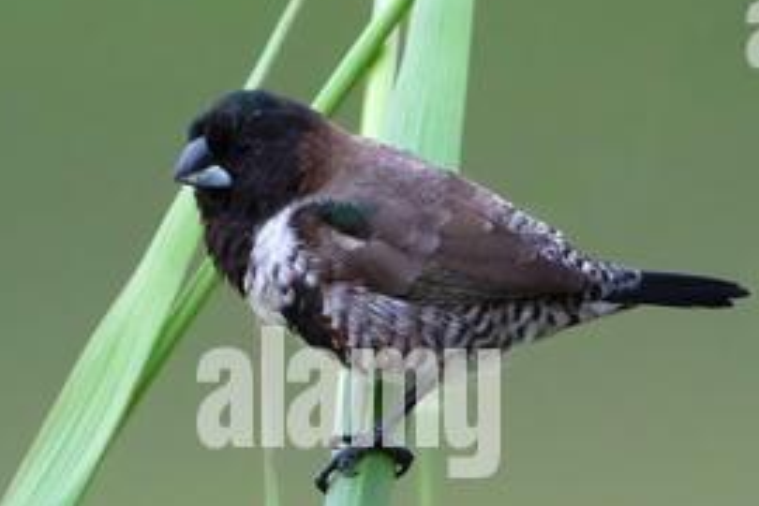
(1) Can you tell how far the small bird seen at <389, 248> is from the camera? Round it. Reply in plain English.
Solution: It's about 26 in away.
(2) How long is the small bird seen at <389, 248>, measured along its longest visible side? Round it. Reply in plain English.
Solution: Around 4 in, longest side.
